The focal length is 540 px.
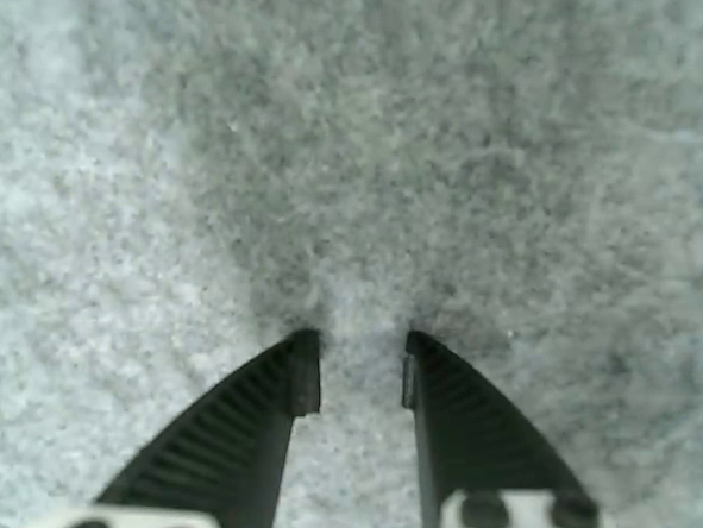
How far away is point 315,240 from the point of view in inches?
4.25

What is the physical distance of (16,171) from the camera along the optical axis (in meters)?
0.10

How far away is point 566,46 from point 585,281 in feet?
0.16

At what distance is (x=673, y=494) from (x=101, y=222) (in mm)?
168

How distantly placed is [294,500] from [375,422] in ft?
0.12

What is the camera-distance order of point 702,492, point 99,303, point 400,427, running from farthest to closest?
point 702,492 > point 400,427 > point 99,303

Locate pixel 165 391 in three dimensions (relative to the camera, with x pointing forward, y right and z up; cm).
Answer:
(12.6, -4.3, -3.0)

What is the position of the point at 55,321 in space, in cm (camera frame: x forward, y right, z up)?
(11.4, -6.3, -1.2)

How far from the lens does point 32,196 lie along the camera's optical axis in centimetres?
10.0

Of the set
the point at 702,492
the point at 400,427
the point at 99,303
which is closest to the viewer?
the point at 99,303

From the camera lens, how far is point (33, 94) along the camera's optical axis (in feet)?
0.30

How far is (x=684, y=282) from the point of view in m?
0.12

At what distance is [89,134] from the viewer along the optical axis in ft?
0.31

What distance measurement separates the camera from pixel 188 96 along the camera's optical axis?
9.2 cm

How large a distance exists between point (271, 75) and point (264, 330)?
0.05 metres

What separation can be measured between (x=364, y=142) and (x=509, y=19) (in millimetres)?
31

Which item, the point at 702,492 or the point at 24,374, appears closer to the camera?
the point at 24,374

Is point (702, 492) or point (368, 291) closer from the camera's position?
point (368, 291)

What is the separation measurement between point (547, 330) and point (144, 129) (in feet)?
0.31

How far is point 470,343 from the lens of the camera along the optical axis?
123 millimetres

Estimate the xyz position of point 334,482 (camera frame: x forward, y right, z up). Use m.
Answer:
(0.146, -0.005, -0.059)

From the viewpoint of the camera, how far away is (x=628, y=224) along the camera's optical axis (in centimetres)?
10.9

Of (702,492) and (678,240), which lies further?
(702,492)
